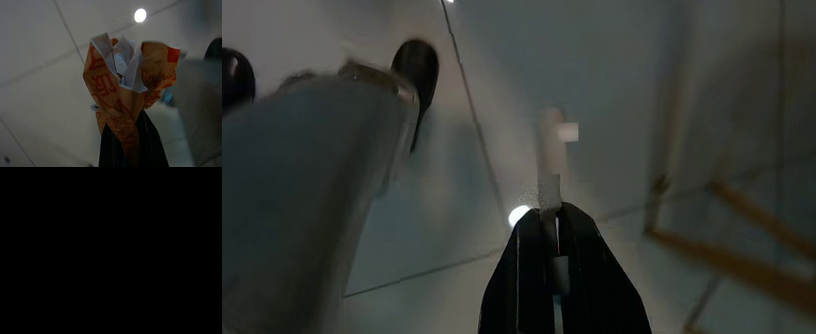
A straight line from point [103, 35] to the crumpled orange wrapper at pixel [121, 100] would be 4.0 cm long.
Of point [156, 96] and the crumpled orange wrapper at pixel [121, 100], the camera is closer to the crumpled orange wrapper at pixel [121, 100].
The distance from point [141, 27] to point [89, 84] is 53.8 cm.
